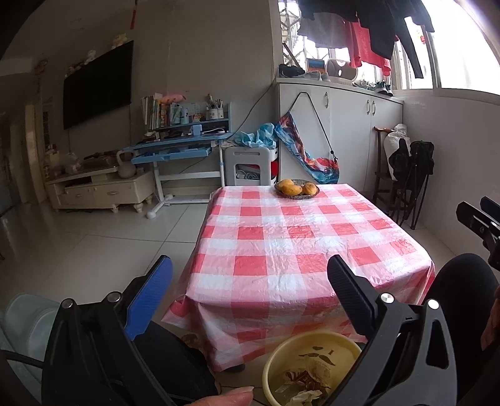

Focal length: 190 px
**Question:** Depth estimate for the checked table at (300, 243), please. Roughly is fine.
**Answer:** About 0.4 m.

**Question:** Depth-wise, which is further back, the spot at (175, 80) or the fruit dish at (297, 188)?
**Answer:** The spot at (175, 80).

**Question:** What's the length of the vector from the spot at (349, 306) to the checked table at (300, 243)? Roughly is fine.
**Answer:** About 0.3 m.

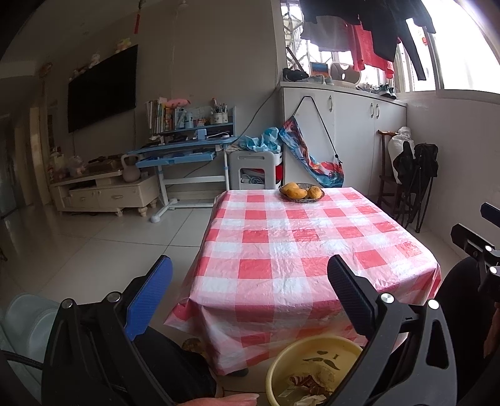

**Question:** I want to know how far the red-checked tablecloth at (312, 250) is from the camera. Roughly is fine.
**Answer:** About 0.4 m.

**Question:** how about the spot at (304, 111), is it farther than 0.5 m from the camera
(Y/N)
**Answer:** Y.

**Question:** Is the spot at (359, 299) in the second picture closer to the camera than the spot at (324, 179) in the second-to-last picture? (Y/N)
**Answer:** Y.

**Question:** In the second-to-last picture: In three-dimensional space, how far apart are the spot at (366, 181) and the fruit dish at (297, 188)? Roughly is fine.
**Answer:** About 1.2 m.

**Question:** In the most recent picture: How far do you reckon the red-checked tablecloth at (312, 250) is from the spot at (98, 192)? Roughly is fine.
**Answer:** About 1.8 m.

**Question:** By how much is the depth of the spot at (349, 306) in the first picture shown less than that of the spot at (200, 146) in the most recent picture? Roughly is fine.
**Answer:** 1.1 m.

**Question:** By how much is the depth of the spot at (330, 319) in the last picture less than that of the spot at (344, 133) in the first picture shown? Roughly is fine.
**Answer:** 1.0 m.

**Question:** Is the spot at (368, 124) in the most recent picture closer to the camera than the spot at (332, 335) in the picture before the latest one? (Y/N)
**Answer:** N.

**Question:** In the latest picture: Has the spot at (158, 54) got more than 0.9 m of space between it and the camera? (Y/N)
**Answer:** Y.

